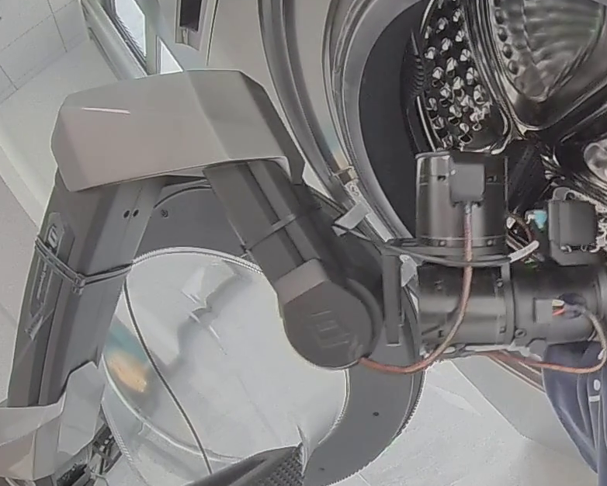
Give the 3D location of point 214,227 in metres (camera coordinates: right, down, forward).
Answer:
(-0.083, -0.015, 0.395)

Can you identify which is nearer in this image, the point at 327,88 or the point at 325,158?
the point at 327,88

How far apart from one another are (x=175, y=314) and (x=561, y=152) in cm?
52.2

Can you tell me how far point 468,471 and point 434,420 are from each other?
0.18m

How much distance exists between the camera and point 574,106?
39.8 cm

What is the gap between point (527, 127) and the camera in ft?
1.59

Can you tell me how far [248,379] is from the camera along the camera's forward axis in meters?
0.46

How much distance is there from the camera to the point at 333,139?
0.34 metres

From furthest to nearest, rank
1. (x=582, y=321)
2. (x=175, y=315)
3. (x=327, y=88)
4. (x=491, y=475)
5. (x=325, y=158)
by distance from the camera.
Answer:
(x=491, y=475) > (x=175, y=315) > (x=325, y=158) > (x=327, y=88) > (x=582, y=321)

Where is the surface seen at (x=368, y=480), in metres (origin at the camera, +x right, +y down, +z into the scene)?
(0.105, 0.515, 0.805)

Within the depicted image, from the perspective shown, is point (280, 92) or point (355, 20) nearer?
point (355, 20)

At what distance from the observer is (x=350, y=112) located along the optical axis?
27.1 centimetres

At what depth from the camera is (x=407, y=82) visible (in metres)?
0.28

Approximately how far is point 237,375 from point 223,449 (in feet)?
0.42

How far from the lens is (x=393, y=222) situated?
1.136ft

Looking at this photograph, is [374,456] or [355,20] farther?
[374,456]

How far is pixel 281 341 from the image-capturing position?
1.405ft

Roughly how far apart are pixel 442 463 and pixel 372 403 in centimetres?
38.6

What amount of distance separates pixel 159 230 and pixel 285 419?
0.25m

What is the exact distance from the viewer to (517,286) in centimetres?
20.1

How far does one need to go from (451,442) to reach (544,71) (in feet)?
2.25

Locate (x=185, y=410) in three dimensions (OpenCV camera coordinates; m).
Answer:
(-0.153, 0.196, 0.493)

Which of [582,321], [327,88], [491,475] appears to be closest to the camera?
[582,321]
